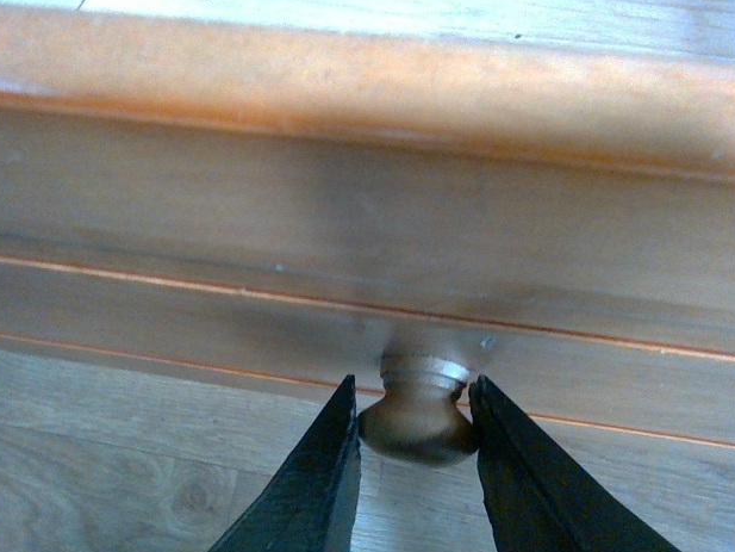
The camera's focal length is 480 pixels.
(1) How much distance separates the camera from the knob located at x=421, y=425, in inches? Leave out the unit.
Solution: 3.4
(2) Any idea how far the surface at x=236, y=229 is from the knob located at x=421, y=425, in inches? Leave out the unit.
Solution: 1.9
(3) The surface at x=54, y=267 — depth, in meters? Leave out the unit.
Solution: 0.071
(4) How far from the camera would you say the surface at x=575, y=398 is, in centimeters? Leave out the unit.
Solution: 9.9
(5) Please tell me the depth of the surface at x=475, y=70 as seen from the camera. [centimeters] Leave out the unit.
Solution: 4.5
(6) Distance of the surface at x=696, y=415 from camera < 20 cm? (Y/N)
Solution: Y
